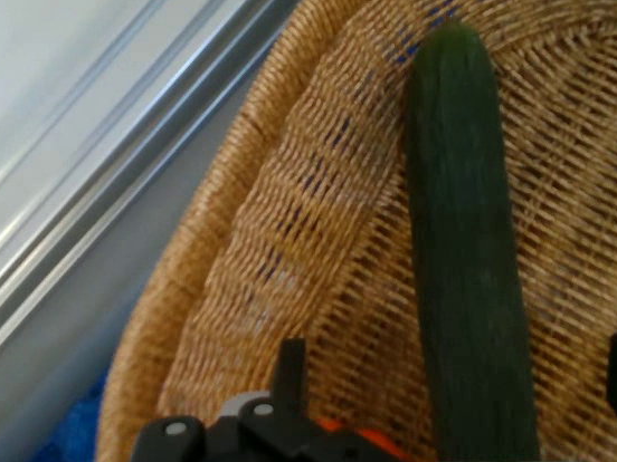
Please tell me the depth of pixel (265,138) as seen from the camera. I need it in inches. 10.6
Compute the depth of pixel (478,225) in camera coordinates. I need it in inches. 10.1
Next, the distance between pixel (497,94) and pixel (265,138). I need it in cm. 9.7
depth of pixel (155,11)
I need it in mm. 406
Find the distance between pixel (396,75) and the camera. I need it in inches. 11.7
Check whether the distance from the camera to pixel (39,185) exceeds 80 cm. No.
